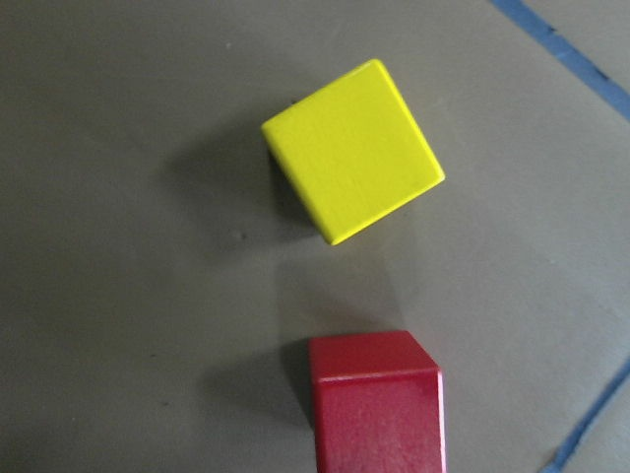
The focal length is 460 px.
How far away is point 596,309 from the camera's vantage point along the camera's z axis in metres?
0.228

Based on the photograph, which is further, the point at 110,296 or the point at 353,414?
the point at 110,296

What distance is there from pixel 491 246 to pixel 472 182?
0.032 m

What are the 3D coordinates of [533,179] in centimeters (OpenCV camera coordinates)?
(10.4, -2.8, 21.9)

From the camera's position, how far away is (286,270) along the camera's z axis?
215mm

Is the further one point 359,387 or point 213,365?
point 213,365

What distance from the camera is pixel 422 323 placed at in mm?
222

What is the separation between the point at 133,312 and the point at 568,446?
227 mm

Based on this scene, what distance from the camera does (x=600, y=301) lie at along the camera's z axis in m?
0.228

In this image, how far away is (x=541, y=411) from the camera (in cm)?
23.1

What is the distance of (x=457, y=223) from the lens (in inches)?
8.62

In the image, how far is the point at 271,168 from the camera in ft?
0.690

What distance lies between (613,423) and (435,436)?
4.84 inches

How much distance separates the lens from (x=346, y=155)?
16.2 cm

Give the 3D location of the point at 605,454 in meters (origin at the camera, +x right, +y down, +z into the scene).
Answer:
(0.150, 0.112, 0.235)

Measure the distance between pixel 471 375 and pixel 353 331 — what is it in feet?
0.207

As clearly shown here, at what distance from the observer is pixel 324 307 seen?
21.8 cm

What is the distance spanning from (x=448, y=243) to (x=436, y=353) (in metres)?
0.054

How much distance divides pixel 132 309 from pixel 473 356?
0.165 m

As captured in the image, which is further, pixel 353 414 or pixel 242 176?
pixel 242 176

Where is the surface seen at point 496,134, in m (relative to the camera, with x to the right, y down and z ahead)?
(0.086, -0.049, 0.216)
